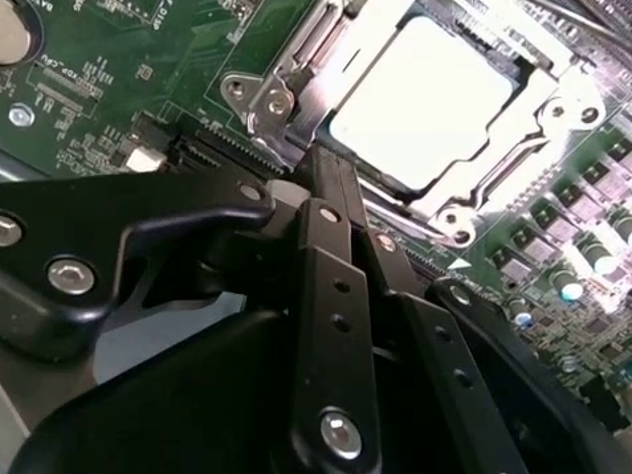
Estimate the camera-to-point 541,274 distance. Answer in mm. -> 201
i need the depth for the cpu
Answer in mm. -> 153
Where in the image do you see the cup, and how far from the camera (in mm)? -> not visible
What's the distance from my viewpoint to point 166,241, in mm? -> 94
